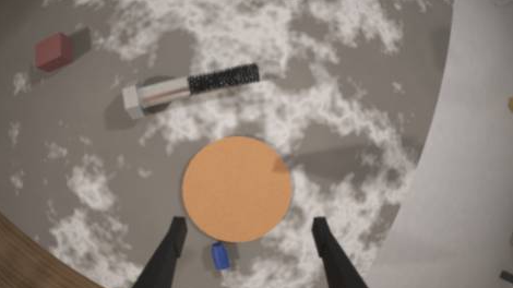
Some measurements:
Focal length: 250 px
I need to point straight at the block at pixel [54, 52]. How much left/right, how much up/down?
To center the block at pixel [54, 52] on the tool axis, the gripper moves 16.1 centimetres left and 9.7 centimetres up.
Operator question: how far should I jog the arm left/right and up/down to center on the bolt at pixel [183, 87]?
The planar move that aligns the end effector with the bolt at pixel [183, 87] is 4.5 centimetres left and 5.7 centimetres up.
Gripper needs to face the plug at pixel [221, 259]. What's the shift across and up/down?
Lining up the fingers on the plug at pixel [221, 259] means moving them 2.4 centimetres left and 6.8 centimetres down.
